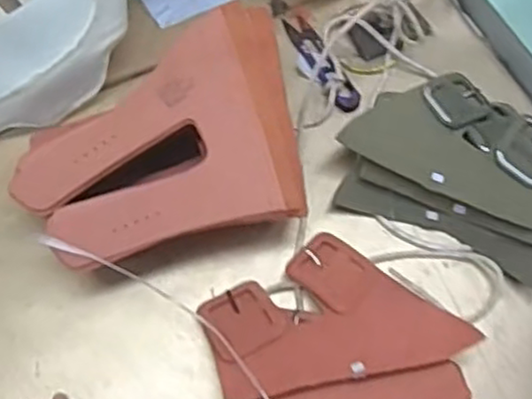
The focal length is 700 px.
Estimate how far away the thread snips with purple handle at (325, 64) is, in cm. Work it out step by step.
Edges: (282, 14), (351, 114)
True size ~ 9.7 cm
Size in pixels = sqrt((351 - 282)**2 + (114 - 14)**2) = 121 px
Distance = focal length * true size / size in pixels = 700 * 9.7 / 121 = 56.1 cm
